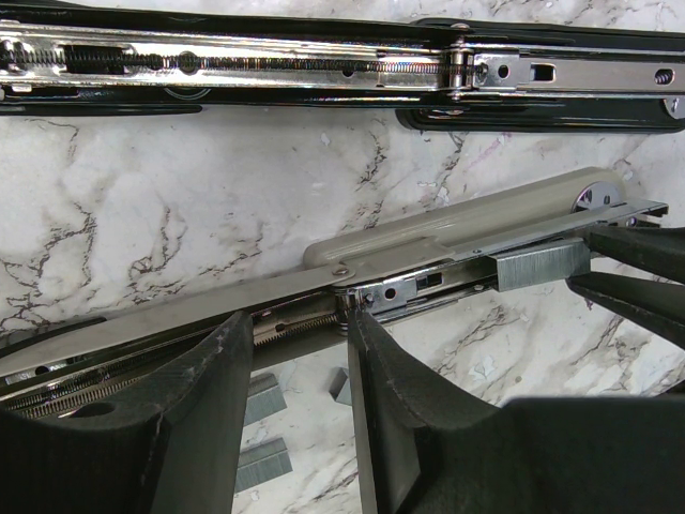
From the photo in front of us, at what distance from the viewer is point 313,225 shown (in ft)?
0.566

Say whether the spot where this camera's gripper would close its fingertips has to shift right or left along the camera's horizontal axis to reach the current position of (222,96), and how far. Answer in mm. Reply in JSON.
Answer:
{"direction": "left", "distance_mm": 20}

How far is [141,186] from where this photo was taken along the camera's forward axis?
0.482 feet

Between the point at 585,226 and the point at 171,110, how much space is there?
0.153 m

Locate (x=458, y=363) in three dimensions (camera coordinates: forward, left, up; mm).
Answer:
(221, -55, -50)

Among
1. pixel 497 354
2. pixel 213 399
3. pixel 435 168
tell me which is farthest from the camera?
pixel 497 354

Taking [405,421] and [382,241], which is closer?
[405,421]

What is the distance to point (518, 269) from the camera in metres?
0.165

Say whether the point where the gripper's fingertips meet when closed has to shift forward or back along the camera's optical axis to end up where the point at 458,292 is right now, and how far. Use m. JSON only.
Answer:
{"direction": "forward", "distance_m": 0.021}

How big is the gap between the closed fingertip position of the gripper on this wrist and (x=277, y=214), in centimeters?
4.1

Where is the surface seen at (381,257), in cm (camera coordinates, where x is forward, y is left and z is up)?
(16.9, -1.4, 0.0)

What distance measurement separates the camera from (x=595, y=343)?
0.253 metres

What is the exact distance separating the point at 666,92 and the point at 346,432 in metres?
0.187

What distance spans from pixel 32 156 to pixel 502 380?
221 mm

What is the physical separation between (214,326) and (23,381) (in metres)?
0.055

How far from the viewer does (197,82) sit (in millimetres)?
122

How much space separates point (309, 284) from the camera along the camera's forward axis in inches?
6.05

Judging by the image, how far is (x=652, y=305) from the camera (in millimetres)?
146

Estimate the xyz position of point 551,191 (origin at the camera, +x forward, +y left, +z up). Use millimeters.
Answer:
(199, -88, 28)

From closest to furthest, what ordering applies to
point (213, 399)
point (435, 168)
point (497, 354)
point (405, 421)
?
point (405, 421), point (213, 399), point (435, 168), point (497, 354)

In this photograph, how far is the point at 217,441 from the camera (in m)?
0.090

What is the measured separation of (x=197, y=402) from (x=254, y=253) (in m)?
0.094

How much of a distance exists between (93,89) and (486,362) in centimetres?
19.8

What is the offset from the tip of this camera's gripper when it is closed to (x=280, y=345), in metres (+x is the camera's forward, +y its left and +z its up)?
(0.005, 0.007, -0.009)

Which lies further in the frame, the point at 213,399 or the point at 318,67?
the point at 318,67

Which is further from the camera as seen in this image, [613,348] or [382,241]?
[613,348]

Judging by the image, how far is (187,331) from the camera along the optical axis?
0.458 ft
